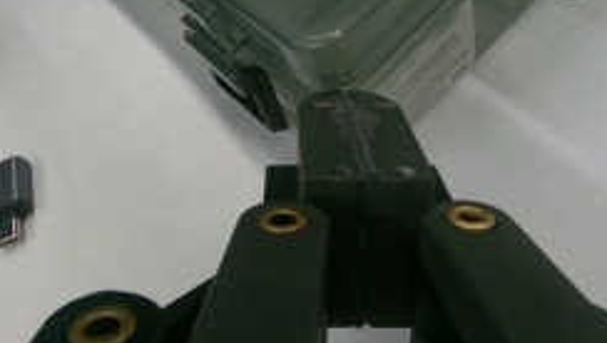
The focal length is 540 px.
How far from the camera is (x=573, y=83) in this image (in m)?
0.127

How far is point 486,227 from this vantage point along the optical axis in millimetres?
71

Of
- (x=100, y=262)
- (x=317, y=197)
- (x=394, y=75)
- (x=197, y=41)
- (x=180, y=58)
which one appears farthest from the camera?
(x=180, y=58)

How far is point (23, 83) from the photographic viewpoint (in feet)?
0.617

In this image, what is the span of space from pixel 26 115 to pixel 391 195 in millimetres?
151

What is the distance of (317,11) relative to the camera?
3.91 inches

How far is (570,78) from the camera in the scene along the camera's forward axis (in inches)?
5.05

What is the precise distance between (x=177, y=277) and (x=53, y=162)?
0.203 ft

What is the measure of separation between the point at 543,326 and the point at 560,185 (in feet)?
0.242

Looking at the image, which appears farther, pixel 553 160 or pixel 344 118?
pixel 553 160

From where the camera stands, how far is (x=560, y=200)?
11.8cm

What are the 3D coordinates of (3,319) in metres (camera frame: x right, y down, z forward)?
(-0.083, 0.041, 0.151)

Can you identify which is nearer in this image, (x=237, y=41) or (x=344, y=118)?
(x=344, y=118)

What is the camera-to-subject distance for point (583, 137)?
121 mm

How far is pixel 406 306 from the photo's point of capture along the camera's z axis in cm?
8.1

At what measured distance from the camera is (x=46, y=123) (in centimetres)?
17.6

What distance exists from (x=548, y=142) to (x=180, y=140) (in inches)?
3.83

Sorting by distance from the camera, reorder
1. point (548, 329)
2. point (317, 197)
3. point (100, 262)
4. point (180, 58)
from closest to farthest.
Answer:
point (548, 329) → point (317, 197) → point (100, 262) → point (180, 58)

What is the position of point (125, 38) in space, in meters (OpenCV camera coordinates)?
(-0.060, -0.045, 0.181)

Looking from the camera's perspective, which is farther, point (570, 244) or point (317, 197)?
point (570, 244)

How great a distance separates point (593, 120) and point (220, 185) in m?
0.093

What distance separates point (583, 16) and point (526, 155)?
0.041m

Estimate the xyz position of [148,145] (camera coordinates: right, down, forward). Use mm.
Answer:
(-46, -8, 159)
